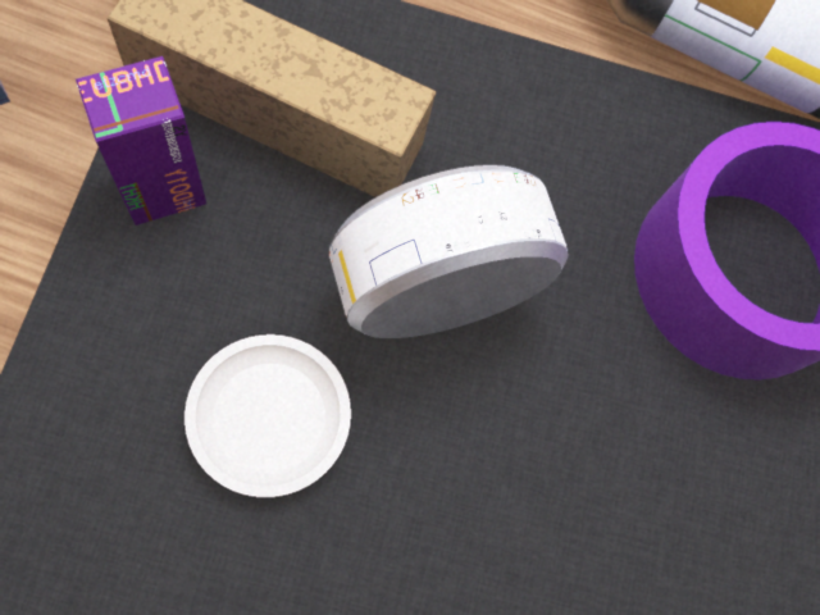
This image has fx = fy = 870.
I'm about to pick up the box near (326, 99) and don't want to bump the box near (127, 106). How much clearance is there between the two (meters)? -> 0.019 metres.
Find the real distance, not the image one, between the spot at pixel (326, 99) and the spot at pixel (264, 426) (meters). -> 0.130 metres.
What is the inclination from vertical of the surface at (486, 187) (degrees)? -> 79°.
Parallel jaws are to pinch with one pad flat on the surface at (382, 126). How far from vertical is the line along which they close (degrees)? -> 0°.
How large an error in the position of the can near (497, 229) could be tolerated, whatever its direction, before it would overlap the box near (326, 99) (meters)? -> 0.026 metres.
